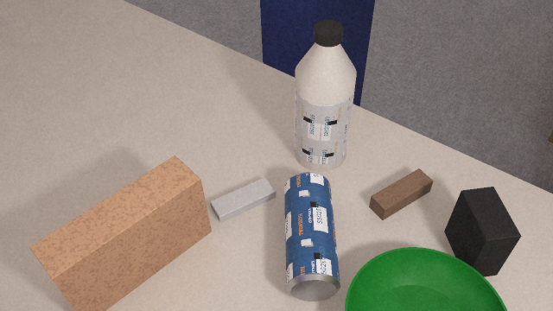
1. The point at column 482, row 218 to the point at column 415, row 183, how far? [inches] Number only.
4.3
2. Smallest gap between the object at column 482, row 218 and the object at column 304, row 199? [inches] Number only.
5.0
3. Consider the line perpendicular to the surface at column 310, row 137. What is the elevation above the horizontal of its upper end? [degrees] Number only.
0
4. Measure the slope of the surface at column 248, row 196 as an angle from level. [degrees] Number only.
0
